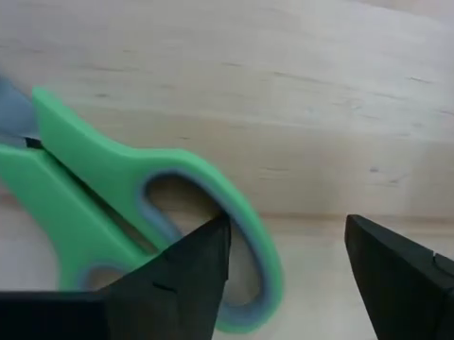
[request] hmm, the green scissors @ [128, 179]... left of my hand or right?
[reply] That's left.
